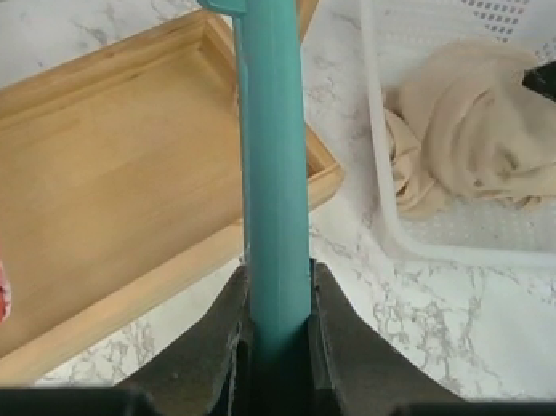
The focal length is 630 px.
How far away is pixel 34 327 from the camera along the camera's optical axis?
0.530m

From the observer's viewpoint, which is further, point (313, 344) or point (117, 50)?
point (117, 50)

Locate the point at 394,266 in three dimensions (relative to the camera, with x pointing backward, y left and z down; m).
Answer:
(-0.630, -0.117, 0.059)

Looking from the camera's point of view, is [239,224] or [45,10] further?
[45,10]

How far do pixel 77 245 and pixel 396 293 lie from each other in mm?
304

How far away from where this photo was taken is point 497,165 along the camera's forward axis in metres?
0.626

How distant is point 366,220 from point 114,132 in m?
0.268

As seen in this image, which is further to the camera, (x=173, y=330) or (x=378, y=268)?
(x=378, y=268)

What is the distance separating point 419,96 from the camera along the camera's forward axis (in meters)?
0.621

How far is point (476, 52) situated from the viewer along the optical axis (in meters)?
0.682

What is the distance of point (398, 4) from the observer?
2.324 feet

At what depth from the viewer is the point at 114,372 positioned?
1.744 feet

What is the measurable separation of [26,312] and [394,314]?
33.4 cm

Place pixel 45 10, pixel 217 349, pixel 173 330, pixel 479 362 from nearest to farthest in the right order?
pixel 217 349 → pixel 173 330 → pixel 479 362 → pixel 45 10

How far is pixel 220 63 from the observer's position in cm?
66.8

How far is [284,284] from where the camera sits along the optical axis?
0.105 m

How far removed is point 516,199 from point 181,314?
36.5 centimetres

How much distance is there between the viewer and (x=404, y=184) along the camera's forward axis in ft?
1.909

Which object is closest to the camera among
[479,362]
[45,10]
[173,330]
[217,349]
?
[217,349]

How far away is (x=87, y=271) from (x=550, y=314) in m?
0.461

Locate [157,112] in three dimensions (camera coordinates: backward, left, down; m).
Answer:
(-0.645, 0.123, -0.098)

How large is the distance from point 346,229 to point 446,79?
185 mm

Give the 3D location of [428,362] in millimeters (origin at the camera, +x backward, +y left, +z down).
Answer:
(-593, -142, 146)
